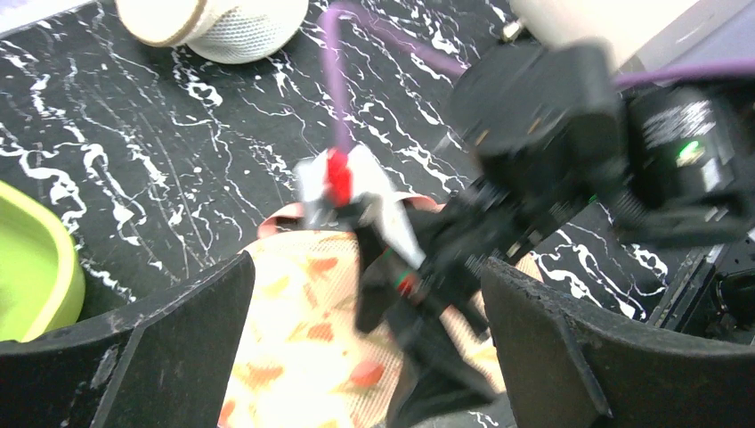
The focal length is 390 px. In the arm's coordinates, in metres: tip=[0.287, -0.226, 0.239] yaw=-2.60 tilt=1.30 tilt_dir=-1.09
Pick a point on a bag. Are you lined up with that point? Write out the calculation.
Bag: pixel (294, 357)
Spot straight below the gripper: (319, 333)
Error right in the picture ≈ -0.019 m
Error up in the picture ≈ -0.019 m
Picture right, in the arm's axes = (cos(yaw), sin(yaw)) = (cos(-2.60), sin(-2.60)) = (-0.857, -0.516)
Picture up, in the arm's axes = (-sin(yaw), cos(yaw)) = (0.516, -0.857)
Move = error right × picture right + error up × picture up = -0.019 × (-0.857, -0.516) + (-0.019) × (0.516, -0.857) = (0.006, 0.026) m
Goal = tip + move = (0.287, -0.226) + (0.006, 0.026) = (0.293, -0.200) m
Distance to move = √(0.006² + 0.026²) = 0.027 m
Lined up (within 0.02 m)? 0.027 ≥ 0.02, so no
